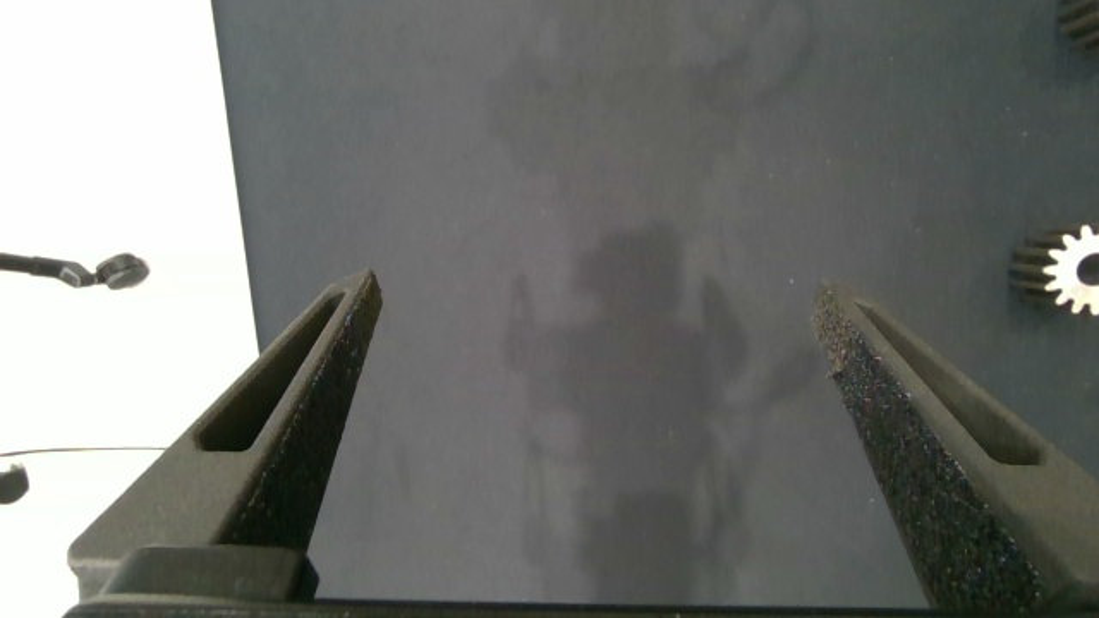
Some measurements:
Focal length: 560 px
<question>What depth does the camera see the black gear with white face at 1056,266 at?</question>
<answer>0.263 m.</answer>
